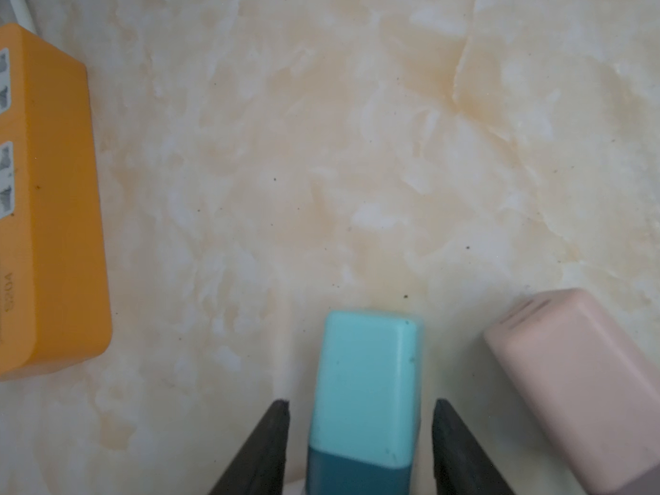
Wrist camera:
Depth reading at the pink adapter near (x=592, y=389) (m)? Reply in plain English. Estimated at 0.063 m.
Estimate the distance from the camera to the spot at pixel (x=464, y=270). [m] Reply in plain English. Somewhere near 0.111 m.
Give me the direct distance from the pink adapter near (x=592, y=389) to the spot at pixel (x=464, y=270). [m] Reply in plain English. 0.053 m
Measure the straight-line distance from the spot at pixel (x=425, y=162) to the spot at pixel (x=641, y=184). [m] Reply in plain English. Around 0.072 m.
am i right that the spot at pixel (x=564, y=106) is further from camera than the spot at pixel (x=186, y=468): no
